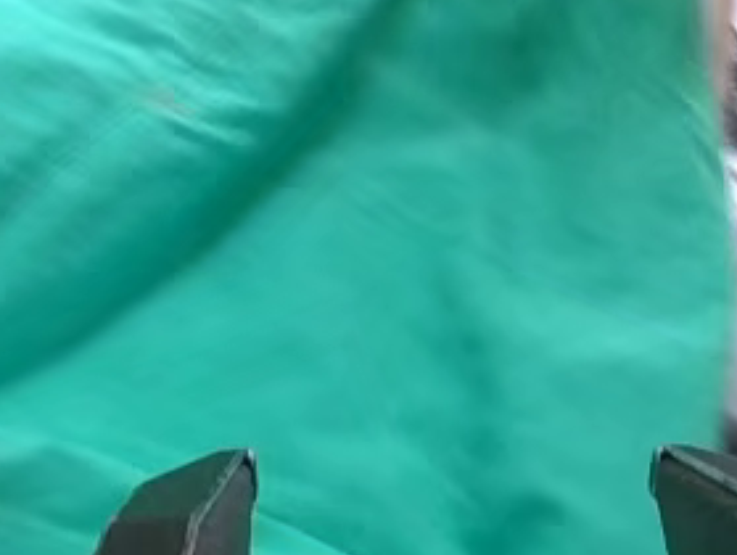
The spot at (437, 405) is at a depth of 9.2 inches.
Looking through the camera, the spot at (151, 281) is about 9.7 inches away.
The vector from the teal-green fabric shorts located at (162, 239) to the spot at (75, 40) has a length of 2.2 inches.
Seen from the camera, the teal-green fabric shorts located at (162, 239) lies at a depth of 9.7 inches.
